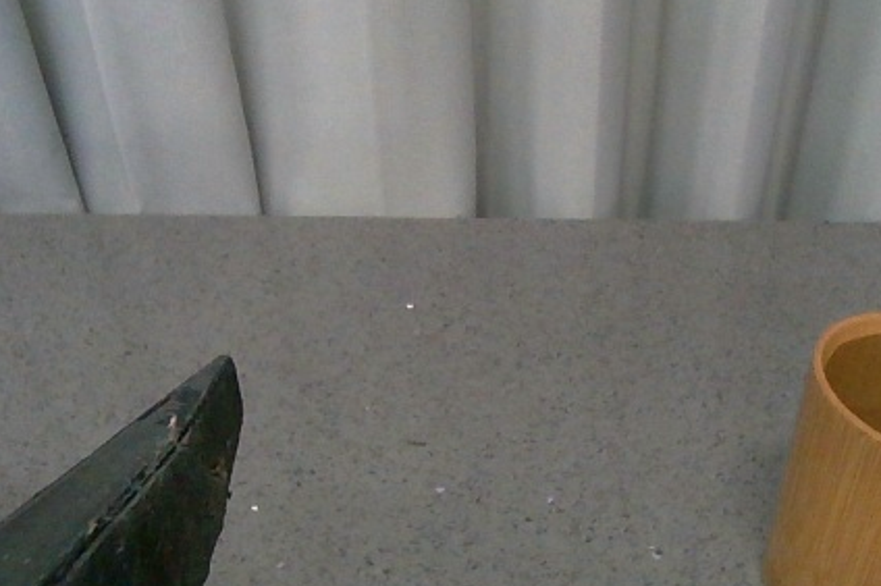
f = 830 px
Aligning with the cup at pixel (867,578). Lateral correction? Vertical correction, in inches? A rough figure will do. Don't use digits.
right five inches, then down nine inches
Going 10 inches along the direction the fingers point: short of the cup at pixel (867,578) still?
nope
